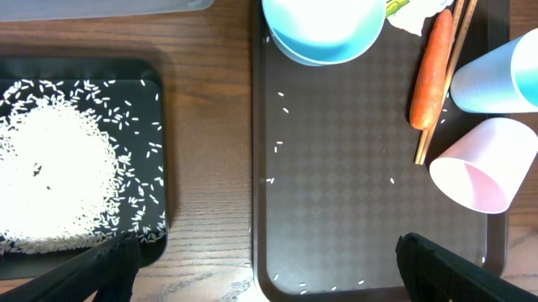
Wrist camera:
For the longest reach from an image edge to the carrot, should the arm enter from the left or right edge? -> Left
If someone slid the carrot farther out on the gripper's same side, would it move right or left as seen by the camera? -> Right
